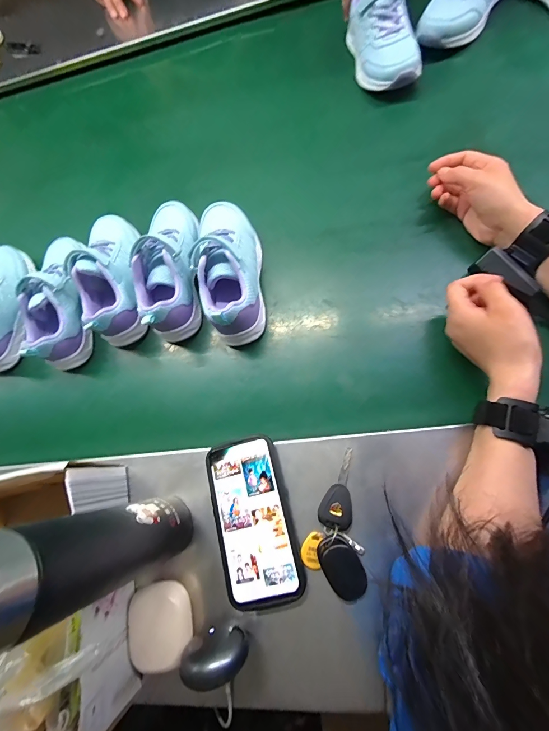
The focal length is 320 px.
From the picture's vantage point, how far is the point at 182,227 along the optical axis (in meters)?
0.445

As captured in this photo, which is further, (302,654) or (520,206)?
(520,206)

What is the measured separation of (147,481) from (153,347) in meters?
0.185

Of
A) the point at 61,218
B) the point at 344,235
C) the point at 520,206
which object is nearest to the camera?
the point at 520,206

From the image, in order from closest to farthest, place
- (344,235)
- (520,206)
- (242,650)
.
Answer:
(242,650) → (520,206) → (344,235)

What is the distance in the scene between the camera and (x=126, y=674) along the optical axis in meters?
0.301

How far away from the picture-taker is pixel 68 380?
1.522ft

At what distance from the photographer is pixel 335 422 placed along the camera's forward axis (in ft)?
1.211

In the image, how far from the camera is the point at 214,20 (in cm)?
58.1

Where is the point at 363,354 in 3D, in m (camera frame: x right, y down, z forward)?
(0.112, -0.014, 0.399)

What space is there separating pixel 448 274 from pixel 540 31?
0.430 meters

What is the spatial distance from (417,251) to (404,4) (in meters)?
0.364

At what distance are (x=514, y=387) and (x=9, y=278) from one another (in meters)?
0.670

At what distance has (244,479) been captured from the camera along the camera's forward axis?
0.346 meters

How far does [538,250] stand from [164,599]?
52.4 cm

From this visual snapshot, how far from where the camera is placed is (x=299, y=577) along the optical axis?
1.022 ft

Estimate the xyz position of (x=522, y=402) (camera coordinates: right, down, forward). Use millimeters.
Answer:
(215, 32, 275)

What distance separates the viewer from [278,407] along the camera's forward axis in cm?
39.0

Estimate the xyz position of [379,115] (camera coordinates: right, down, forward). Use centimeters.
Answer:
(16.3, -39.0, 49.5)

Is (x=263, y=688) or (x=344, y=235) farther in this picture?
(x=344, y=235)

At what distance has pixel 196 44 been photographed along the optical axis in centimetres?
58.1

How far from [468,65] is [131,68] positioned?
1.976 ft
